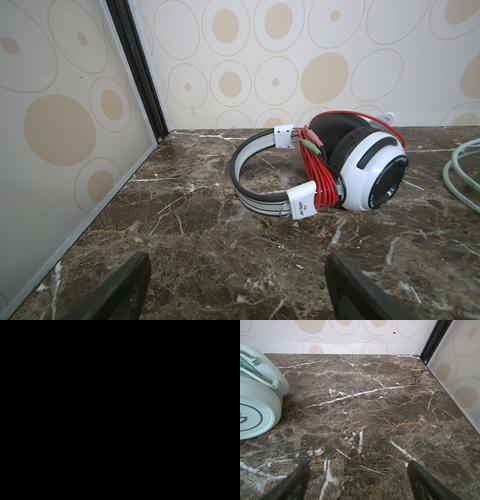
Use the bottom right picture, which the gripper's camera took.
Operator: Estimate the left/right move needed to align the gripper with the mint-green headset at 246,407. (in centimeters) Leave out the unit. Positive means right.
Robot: -15.2
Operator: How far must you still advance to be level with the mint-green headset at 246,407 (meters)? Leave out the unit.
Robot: 0.064
